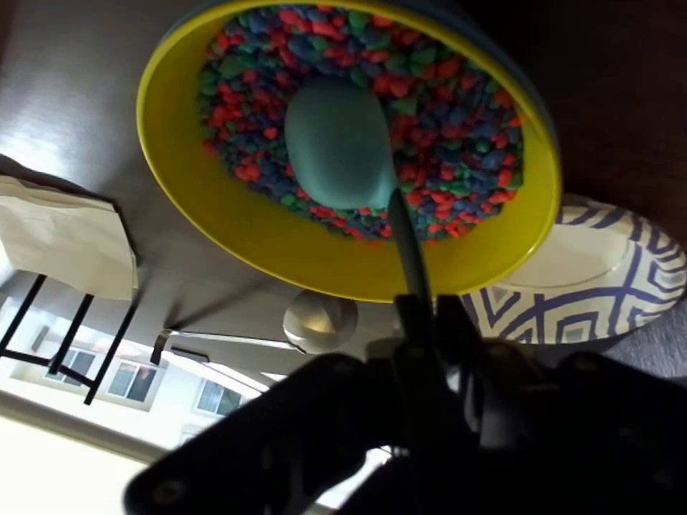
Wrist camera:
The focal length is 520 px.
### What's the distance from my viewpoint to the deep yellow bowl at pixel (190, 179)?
Roughly 27.0 centimeters from the viewpoint.

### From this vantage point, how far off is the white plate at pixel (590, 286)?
Maybe 33.1 centimeters.

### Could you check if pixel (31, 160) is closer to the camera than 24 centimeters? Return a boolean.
false

